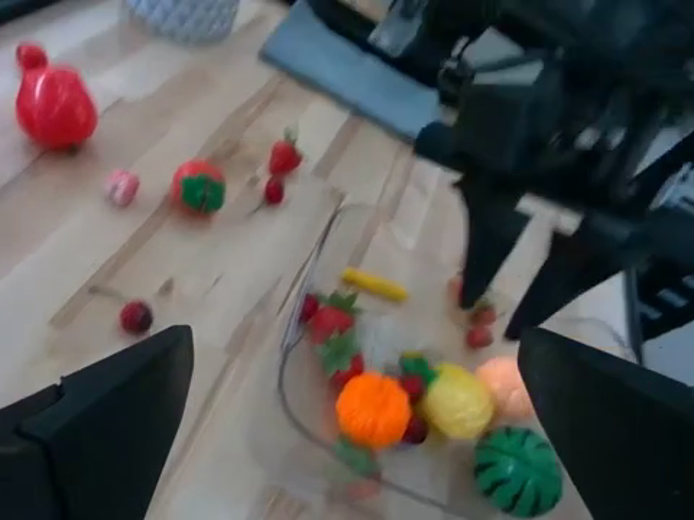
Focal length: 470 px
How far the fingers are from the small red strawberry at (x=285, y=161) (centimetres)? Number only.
36.8
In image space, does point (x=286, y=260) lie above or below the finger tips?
above
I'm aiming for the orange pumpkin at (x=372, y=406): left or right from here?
right
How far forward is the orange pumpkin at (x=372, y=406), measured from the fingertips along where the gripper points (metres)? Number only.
0.172
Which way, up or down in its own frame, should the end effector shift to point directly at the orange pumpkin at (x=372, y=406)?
down
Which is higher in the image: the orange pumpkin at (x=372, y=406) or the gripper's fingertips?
the gripper's fingertips
